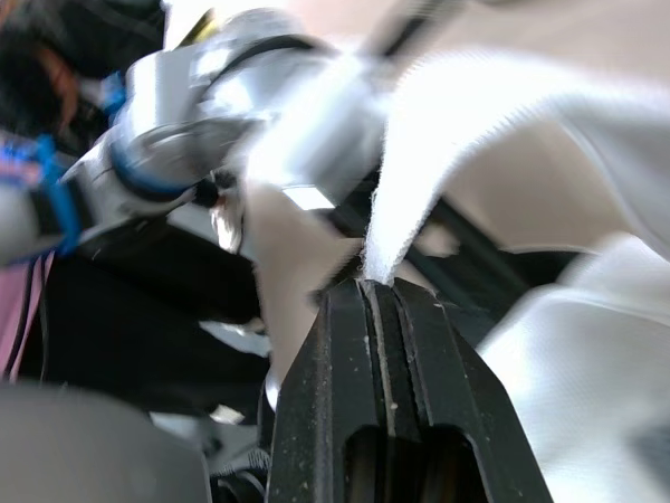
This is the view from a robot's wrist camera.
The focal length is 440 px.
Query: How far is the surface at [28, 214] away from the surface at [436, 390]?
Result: 28.6cm.
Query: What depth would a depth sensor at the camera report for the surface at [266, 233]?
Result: 31.7cm.
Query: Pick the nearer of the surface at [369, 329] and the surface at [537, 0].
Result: The surface at [369, 329].
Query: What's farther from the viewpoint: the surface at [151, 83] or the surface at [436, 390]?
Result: The surface at [151, 83].
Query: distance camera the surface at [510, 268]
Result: 13.9cm.
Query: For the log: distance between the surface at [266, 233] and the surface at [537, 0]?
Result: 21.6cm.
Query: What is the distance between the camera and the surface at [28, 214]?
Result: 26.2cm.
